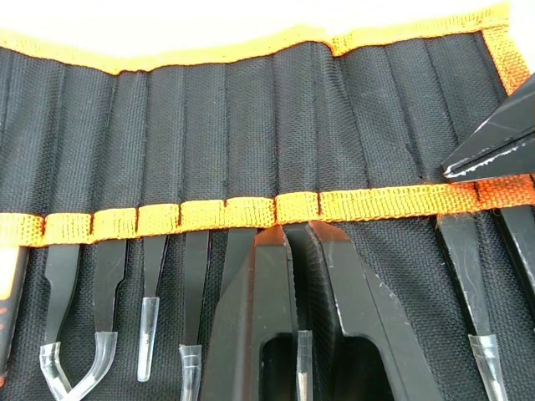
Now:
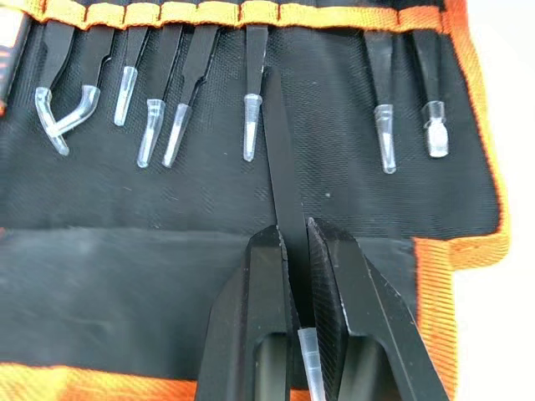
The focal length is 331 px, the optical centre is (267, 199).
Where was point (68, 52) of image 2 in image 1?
[75, 281]
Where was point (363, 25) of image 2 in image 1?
[433, 211]
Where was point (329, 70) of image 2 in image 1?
[400, 279]
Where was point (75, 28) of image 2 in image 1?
[81, 246]
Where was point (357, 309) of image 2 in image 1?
on the gripper
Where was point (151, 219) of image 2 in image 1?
out of view
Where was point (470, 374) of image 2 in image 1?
out of view
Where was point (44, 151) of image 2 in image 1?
out of view
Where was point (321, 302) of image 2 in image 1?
on the gripper
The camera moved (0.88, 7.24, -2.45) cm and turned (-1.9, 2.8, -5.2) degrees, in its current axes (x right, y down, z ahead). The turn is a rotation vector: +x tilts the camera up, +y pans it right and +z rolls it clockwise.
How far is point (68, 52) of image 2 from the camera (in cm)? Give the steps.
Same point in image 1: (75, 281)
Lens distortion: small
Without the rotation = (75, 281) rotated by (1.9, -2.8, 5.2) degrees = (48, 253)
Parallax in y = 253 - 52 = 201 px
Pixels from centre = 253 - 199 = 54 px
Depth = (focal length * move down - pixels from centre * move ahead) / parallax = (331 * 7.24 - 54 * (-2.45)) / 201 = (2396.44 - (-132.3)) / 201 = 2528.74 / 201 = 12.6 cm
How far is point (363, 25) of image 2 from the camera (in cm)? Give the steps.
Same point in image 1: (433, 211)
Lens distortion: small
Without the rotation = (433, 211) rotated by (1.9, -2.8, 5.2) degrees = (412, 214)
Parallax in y = 214 - 25 = 189 px
Pixels from centre = 214 - 199 = 15 px
Depth = (focal length * move down - pixels from centre * move ahead) / parallax = (331 * 7.24 - 15 * (-2.45)) / 189 = (2396.44 - (-36.75)) / 189 = 2433.19 / 189 = 12.9 cm
